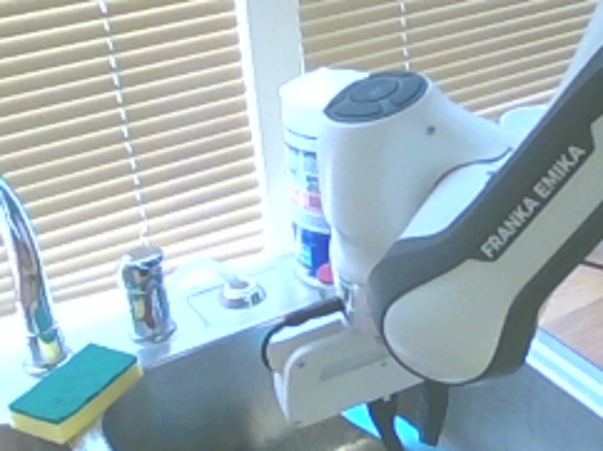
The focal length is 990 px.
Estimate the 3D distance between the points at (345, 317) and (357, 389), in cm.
6.8
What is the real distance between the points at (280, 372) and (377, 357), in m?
0.074
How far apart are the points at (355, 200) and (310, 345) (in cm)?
12.7
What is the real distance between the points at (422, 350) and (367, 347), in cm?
17.8
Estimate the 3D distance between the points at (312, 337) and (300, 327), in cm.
1.1
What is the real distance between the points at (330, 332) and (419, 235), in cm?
17.7
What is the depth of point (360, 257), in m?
0.664
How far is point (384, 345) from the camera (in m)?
0.728
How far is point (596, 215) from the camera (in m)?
0.486
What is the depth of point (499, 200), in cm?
50.3
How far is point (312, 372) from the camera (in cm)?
71.0
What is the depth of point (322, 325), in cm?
71.0
